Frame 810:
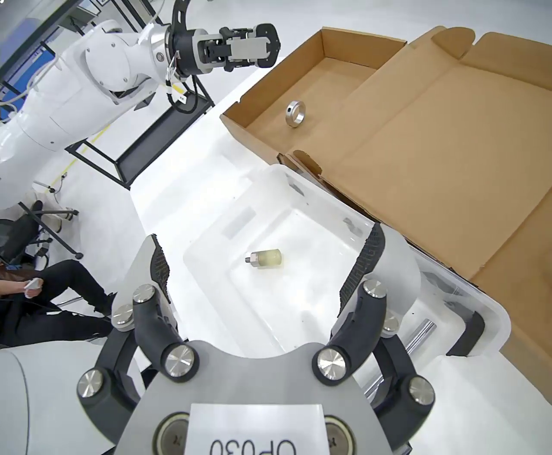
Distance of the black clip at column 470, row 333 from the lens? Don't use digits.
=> Seven inches.
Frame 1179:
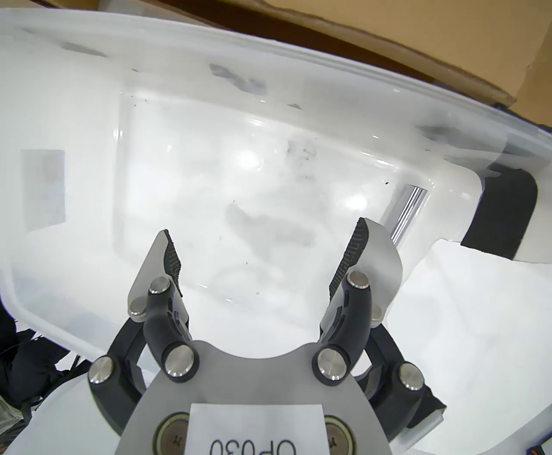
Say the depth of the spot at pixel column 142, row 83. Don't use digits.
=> Seven inches.
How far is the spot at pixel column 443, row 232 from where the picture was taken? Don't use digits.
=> Six inches.
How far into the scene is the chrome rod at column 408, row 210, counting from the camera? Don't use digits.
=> Six inches.
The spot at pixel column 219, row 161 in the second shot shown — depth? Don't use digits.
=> Seven inches.
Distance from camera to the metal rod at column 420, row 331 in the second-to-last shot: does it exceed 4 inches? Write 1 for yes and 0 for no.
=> 1
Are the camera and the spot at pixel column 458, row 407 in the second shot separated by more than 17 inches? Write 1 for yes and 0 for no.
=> 0
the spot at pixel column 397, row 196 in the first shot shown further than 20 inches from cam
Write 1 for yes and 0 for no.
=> 0
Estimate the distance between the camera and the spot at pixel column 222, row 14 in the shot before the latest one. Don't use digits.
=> One hundred fourteen inches.
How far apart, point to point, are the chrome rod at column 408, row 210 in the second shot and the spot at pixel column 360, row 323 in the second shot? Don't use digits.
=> Five inches.
